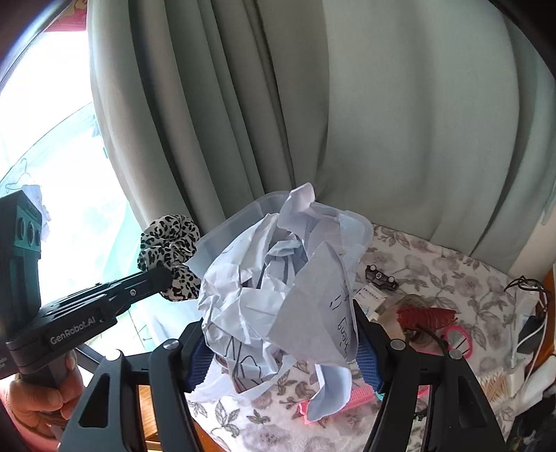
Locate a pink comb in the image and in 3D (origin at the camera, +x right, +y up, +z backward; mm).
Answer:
(362, 396), at (109, -207, -222)

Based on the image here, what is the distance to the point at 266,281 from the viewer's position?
8.6cm

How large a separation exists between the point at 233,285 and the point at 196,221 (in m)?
0.302

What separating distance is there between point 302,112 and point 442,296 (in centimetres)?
46.3

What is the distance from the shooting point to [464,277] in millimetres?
324

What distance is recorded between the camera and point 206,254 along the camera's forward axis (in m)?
0.325

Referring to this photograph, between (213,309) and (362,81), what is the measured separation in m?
0.372

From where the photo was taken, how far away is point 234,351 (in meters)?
0.079

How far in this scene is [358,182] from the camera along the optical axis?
43.5 cm

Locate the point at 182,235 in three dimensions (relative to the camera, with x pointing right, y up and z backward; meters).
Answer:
(-0.096, 0.009, -0.192)

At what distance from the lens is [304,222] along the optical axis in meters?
0.093

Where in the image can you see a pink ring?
[458, 341]

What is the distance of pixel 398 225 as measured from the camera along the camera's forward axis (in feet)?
1.443

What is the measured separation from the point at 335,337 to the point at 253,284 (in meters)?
0.041

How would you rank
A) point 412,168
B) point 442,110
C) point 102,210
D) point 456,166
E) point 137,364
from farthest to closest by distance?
1. point 102,210
2. point 412,168
3. point 456,166
4. point 442,110
5. point 137,364

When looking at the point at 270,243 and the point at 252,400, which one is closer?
the point at 270,243

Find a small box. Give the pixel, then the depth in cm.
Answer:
[371,296], 33.5 cm

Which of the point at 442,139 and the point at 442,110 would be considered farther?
the point at 442,139

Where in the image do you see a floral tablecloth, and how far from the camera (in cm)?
[451,274], 34.1 cm

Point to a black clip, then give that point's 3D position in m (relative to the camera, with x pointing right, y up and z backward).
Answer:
[380,278], at (0.180, -0.061, -0.357)

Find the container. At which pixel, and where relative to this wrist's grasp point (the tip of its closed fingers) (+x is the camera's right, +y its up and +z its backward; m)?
(240, 218), offset (-0.070, 0.080, -0.220)

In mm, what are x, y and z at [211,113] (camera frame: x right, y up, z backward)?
(-126, 236, -316)

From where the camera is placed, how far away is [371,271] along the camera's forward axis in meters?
0.372
